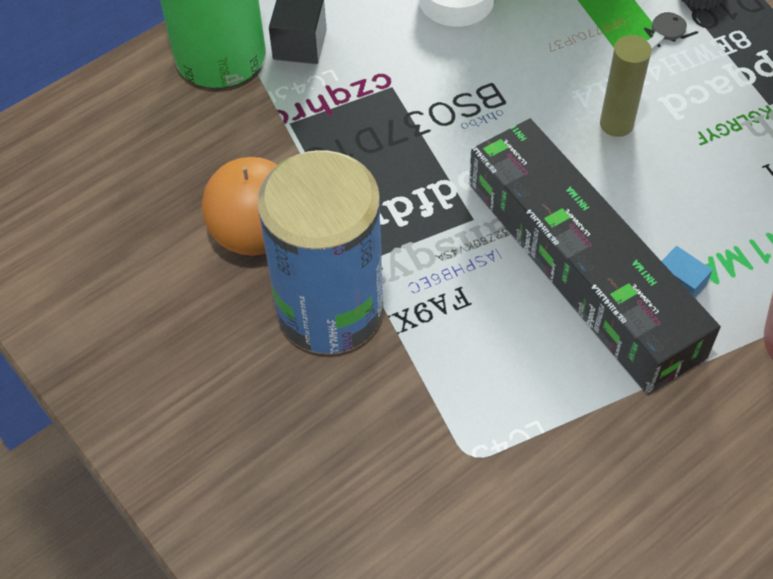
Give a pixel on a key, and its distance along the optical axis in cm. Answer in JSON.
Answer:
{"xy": [667, 27], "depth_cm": 89.1}

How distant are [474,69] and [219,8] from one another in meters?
0.188

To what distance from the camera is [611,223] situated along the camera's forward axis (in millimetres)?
755

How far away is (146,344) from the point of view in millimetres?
759

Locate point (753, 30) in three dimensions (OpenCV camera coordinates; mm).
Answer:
(265, -188, 892)

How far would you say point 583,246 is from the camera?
0.746 meters

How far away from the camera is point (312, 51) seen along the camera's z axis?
2.855 ft

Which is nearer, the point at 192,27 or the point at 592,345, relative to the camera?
the point at 592,345

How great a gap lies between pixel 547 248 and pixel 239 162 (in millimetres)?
198

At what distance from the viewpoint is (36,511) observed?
1.672 meters

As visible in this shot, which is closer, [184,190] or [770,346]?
[770,346]

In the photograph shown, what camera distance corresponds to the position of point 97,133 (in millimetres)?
850

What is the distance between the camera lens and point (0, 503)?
5.510 feet

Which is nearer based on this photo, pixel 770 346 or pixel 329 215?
pixel 329 215

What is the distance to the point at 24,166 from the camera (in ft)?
2.742

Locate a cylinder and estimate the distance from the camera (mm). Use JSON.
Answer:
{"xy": [625, 85], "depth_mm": 798}

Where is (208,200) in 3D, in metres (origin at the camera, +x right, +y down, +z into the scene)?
(-0.109, -0.055, 0.760)

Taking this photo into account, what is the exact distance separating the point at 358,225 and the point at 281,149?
201 mm

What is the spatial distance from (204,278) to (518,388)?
0.691 ft
